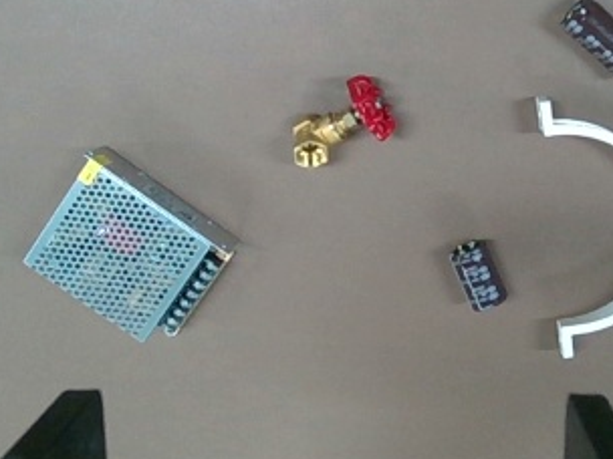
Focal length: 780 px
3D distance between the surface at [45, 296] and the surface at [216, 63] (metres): 0.238
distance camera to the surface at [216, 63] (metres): 0.588
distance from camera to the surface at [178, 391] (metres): 0.668
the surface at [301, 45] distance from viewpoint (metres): 0.576
